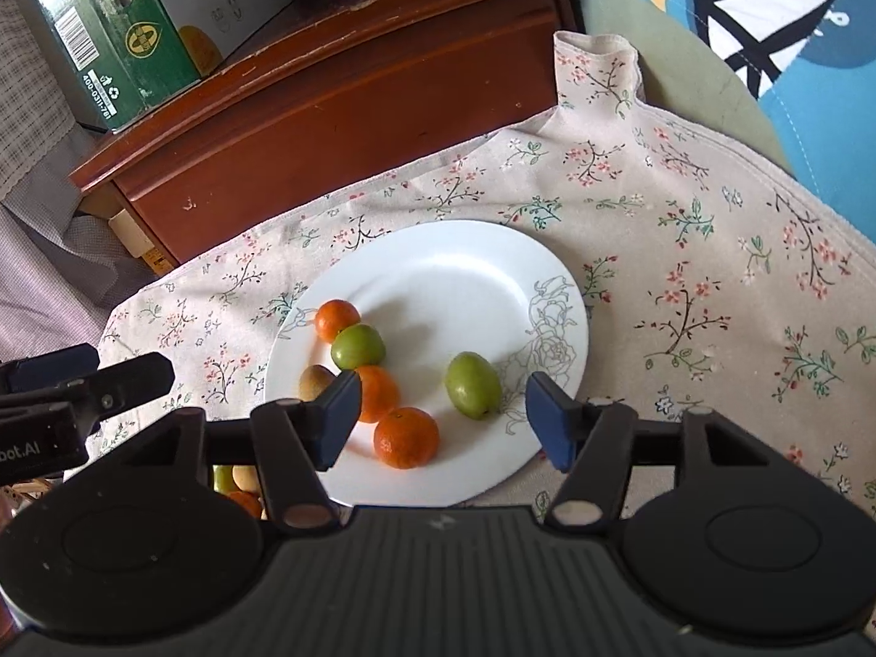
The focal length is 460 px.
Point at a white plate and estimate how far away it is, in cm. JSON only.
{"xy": [449, 288], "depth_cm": 30.3}
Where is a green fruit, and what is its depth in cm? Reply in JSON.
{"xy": [473, 385], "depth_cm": 22.4}
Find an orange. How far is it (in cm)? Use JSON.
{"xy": [408, 438], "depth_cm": 21.1}
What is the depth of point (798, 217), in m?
0.162
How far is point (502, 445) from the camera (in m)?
0.212
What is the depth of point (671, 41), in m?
0.221
